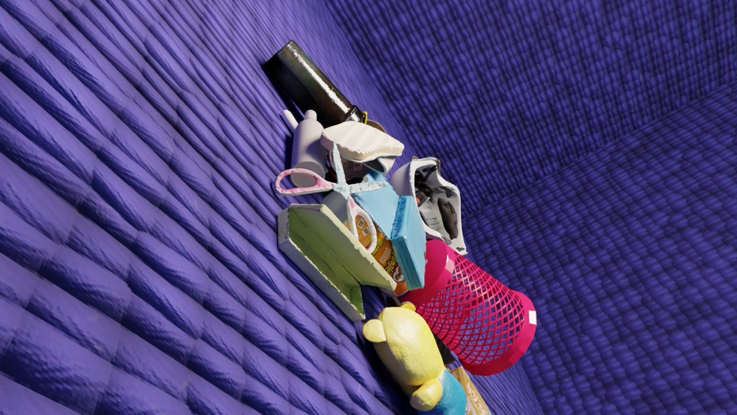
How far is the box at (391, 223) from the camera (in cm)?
87.1
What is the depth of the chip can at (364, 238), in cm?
86.6
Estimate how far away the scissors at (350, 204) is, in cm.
73.2
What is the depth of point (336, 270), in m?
0.660
